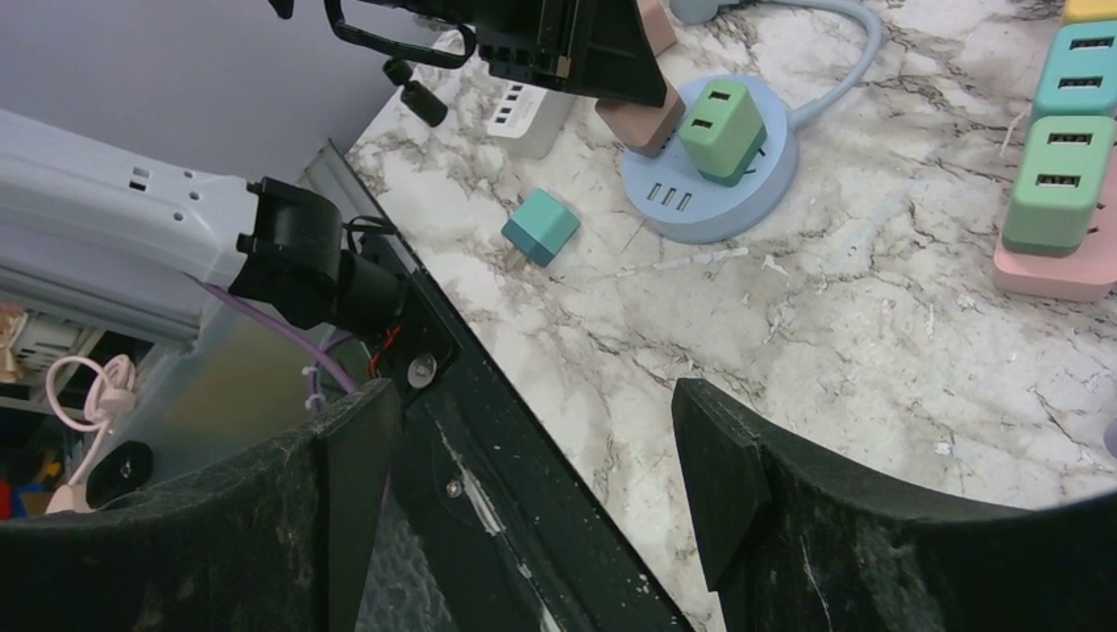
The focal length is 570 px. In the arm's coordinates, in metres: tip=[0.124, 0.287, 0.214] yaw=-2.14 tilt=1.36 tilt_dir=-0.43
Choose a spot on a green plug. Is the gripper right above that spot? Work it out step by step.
Green plug: at (1068, 145)
Where the gripper would land: (747, 492)
Error right in the image ≈ 0.159 m
Error up in the image ≈ 0.104 m
Image right, in the arm's axes = (cos(yaw), sin(yaw)) = (cos(-2.14), sin(-2.14)) = (-0.539, -0.842)
Image up, in the arm's axes = (-sin(yaw), cos(yaw)) = (0.842, -0.539)
Move = error right · image right + error up · image up = 0.159 · (-0.539, -0.842) + 0.104 · (0.842, -0.539) = (0.002, -0.190) m
New position = tip + move = (0.124, 0.287) + (0.002, -0.190) = (0.126, 0.097) m
Distance to move = √(0.002² + (-0.190)²) = 0.190 m
Lined up (within 0.02 m)? 0.190 ≥ 0.02, so no
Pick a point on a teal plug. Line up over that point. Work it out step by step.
Teal plug: at (540, 227)
Where the gripper would land: (747, 492)
Error right in the image ≈ -0.113 m
Error up in the image ≈ 0.193 m
Image right, in the arm's axes = (cos(yaw), sin(yaw)) = (cos(-2.14), sin(-2.14)) = (-0.539, -0.842)
Image up, in the arm's axes = (-sin(yaw), cos(yaw)) = (0.842, -0.539)
Move = error right · image right + error up · image up = -0.113 · (-0.539, -0.842) + 0.193 · (0.842, -0.539) = (0.223, -0.009) m
New position = tip + move = (0.124, 0.287) + (0.223, -0.009) = (0.347, 0.278) m
Distance to move = √(0.223² + (-0.009)²) = 0.223 m
Lined up before moving (within 0.02 m)? 0.223 ≥ 0.02, so no
